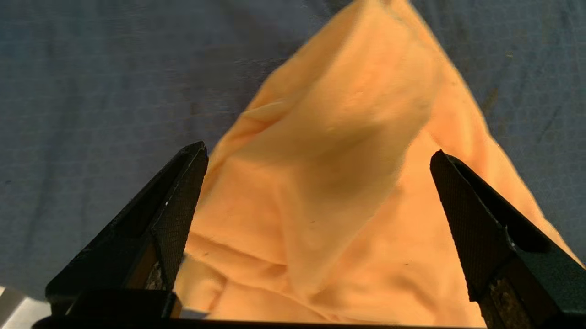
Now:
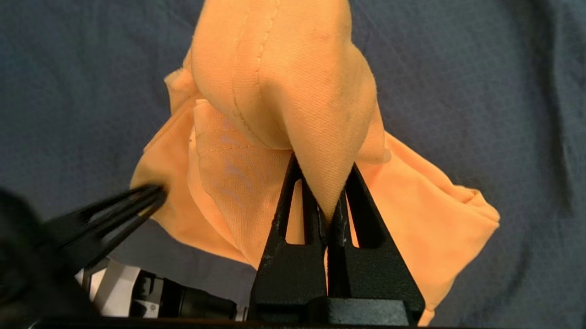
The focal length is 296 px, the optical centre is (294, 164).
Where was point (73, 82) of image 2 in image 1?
[89, 68]
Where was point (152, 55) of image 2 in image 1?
[261, 54]
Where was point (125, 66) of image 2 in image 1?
[205, 61]
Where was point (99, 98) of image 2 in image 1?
[144, 110]
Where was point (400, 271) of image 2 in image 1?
on the gripper
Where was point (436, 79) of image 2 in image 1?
out of view
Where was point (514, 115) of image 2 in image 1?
out of view
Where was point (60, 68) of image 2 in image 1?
[63, 35]
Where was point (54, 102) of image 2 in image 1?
[43, 98]
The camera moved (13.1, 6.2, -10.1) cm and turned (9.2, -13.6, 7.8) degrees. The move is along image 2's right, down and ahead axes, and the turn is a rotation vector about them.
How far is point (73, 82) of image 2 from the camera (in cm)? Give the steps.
Match in image 1: (89, 68)
Lens distortion: small
Corrected for the turn = (89, 68) rotated by (-9.2, 13.6, -7.8) degrees = (178, 146)
Parallax in x = 178 - 73 = 105 px
Pixels from centre = 178 - 294 = -116 px
Depth = (focal length * move right - pixels from centre * move ahead) / parallax = (296 * 13.1 - (-116) * (-10.1)) / 105 = (3877.6 - 1171.6) / 105 = 2706 / 105 = 25.8 cm
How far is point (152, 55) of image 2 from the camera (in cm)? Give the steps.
Match in image 1: (261, 54)
Lens distortion: small
Corrected for the turn = (261, 54) rotated by (-9.2, 13.6, -7.8) degrees = (321, 106)
Parallax in x = 321 - 152 = 169 px
Pixels from centre = 321 - 294 = 27 px
Depth = (focal length * move right - pixels from centre * move ahead) / parallax = (296 * 13.1 - 27 * (-10.1)) / 169 = (3877.6 - (-272.7)) / 169 = 4150.3 / 169 = 24.6 cm
